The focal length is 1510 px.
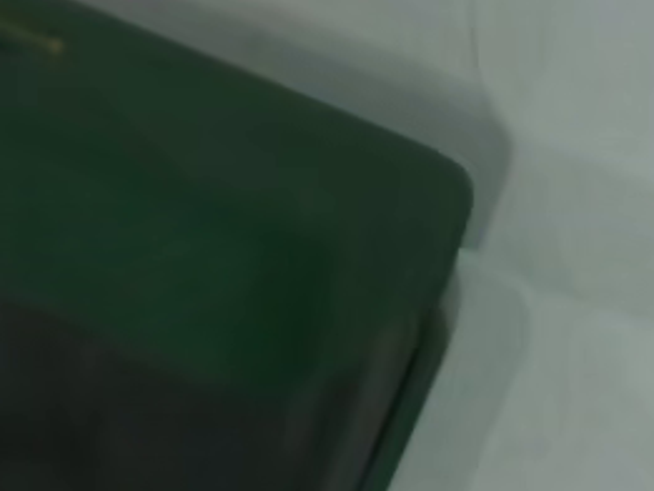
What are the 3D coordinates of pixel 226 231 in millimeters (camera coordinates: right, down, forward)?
(-9, -1, 142)

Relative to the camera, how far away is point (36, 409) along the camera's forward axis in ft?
0.696

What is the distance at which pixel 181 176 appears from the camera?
0.144 meters

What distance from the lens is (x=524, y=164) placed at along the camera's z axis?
20.7cm

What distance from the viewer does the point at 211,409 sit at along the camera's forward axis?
0.673ft

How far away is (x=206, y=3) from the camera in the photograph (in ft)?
0.723

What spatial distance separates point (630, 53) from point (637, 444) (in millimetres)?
53

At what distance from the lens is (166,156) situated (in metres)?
0.147

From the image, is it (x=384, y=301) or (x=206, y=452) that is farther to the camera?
(x=206, y=452)

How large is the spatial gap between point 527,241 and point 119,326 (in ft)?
0.259

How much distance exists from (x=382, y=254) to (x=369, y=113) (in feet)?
0.199

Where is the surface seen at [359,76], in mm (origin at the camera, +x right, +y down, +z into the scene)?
(5, -24, 214)

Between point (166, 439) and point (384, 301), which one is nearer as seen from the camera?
point (384, 301)

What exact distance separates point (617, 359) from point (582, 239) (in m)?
0.017

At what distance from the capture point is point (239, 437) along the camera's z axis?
204 mm

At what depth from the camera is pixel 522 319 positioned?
0.669 ft

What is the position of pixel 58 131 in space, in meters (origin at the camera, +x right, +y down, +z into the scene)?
(-0.025, -0.011, 0.147)

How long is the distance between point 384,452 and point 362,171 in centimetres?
4.9

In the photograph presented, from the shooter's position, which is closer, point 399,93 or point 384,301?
point 384,301

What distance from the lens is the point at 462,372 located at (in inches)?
8.08

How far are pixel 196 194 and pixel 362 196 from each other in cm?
2.3
